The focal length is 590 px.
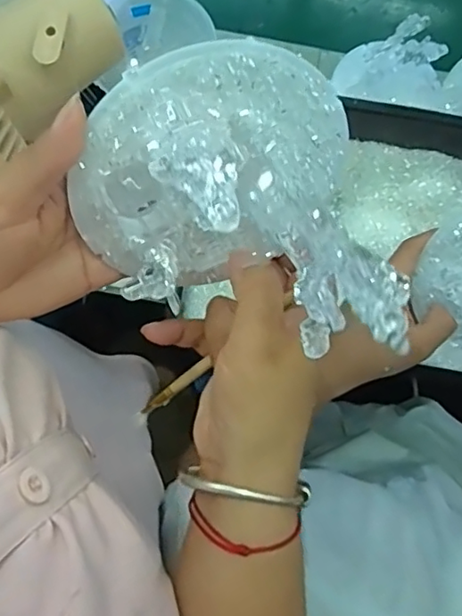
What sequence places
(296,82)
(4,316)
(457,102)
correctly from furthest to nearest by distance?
(457,102) > (4,316) > (296,82)

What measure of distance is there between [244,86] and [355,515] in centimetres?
33.3

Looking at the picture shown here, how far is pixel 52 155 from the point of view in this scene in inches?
8.97

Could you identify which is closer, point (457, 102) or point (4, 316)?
point (4, 316)

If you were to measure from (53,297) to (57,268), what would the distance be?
0.055 feet

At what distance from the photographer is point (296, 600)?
0.951 ft

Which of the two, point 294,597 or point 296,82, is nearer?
point 296,82

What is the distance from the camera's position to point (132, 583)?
10.31 inches

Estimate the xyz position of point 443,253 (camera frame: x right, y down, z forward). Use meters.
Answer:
(0.175, -0.047, 0.499)

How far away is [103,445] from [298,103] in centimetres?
25.9

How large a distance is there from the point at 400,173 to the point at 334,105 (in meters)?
0.431

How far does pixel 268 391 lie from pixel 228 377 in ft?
0.062

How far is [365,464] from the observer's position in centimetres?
64.7

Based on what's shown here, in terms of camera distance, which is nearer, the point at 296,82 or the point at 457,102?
the point at 296,82

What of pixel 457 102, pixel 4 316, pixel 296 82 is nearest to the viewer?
pixel 296 82

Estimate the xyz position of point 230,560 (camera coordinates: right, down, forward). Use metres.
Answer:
(-0.001, 0.115, 0.289)

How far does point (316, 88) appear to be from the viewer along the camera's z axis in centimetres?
24.6

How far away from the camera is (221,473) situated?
277 millimetres

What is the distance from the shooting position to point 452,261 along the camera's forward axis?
501mm

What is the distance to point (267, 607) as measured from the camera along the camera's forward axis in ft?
0.929

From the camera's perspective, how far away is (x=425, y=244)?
0.500 meters

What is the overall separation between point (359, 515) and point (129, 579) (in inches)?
9.28

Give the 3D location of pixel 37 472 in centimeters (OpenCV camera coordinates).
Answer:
(-8.1, 6.7, 25.0)
